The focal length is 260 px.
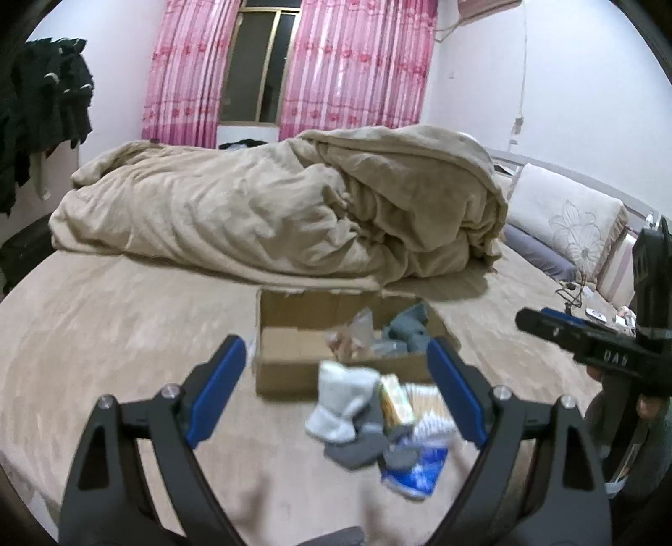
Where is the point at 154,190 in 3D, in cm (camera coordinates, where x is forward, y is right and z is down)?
(43.8, -38.8, -17.7)

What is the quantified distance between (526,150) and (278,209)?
6.321 ft

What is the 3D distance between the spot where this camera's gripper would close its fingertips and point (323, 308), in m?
0.234

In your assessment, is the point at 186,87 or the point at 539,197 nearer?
the point at 539,197

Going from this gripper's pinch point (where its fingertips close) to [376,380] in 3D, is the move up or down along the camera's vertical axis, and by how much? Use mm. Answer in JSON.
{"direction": "down", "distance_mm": 64}

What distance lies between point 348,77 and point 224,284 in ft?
8.993

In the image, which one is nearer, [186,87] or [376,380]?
[376,380]

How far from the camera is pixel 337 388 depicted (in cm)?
21.2

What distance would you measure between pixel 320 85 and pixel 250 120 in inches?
33.63

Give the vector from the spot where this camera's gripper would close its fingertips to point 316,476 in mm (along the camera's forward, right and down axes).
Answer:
(62, -17, 164)

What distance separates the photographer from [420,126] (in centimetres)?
39.1

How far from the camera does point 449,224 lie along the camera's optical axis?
47.0 centimetres

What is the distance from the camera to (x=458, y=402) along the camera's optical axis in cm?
7.7

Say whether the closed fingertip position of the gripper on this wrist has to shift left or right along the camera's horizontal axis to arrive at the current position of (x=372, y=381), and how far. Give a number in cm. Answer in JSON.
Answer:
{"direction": "right", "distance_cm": 3.4}

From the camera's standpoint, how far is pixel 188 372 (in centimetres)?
26.2

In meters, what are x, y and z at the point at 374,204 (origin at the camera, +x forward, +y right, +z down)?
(0.502, 0.081, -0.136)

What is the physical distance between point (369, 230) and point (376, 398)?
370 millimetres

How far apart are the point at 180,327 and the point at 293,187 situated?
0.311 meters

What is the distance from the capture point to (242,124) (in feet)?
7.653

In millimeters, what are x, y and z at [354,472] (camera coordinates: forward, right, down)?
(202, 21, 201)

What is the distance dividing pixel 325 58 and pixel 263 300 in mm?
2820

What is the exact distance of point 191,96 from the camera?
1895mm

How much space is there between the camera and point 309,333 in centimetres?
36.7

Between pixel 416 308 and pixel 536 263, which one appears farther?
pixel 536 263

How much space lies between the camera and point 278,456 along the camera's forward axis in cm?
20.4

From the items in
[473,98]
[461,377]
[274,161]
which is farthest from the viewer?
[473,98]

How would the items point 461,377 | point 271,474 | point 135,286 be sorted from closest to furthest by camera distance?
1. point 461,377
2. point 271,474
3. point 135,286
